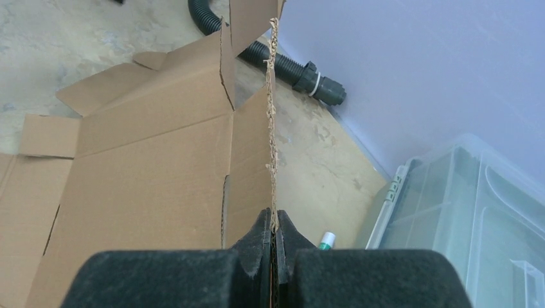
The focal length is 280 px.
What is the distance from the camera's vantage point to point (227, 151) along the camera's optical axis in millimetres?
241

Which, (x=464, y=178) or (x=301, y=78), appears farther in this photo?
(x=301, y=78)

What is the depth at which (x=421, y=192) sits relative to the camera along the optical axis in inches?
14.62

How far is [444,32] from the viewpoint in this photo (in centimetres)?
44.6

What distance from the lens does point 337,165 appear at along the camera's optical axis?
1.824 ft

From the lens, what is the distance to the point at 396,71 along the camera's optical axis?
52.5 cm

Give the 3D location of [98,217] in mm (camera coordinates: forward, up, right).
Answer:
(301, -65, -195)

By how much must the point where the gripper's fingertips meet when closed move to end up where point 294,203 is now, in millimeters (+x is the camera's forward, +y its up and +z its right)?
(330, -52, 30)

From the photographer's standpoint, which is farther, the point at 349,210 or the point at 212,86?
the point at 349,210

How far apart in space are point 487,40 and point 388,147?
0.248 meters

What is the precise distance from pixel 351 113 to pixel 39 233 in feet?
1.883

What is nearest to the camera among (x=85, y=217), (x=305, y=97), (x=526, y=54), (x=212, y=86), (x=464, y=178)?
(x=212, y=86)

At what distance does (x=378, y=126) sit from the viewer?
0.591 meters

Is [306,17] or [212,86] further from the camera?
[306,17]

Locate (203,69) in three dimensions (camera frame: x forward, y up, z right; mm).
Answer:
(295, 94, -79)

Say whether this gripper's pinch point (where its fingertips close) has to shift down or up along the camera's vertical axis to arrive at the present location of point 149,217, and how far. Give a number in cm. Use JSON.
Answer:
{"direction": "down", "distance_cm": 3.1}

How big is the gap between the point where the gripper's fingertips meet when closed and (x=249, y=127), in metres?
0.089

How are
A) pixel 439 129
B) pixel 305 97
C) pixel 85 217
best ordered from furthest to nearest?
pixel 305 97 > pixel 439 129 > pixel 85 217

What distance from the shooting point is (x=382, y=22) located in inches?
20.26

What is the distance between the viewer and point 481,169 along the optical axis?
13.84 inches

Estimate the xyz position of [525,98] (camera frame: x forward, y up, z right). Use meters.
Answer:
(0.398, 0.086, 0.358)

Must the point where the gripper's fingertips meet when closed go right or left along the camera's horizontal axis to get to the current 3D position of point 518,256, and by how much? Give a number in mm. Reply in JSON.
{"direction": "right", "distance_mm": 254}

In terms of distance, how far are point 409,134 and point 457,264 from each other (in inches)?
13.18

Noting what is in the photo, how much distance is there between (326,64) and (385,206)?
375 millimetres

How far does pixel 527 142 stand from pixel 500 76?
10.8 cm

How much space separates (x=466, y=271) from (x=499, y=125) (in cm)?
29.1

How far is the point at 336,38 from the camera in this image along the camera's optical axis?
597 mm
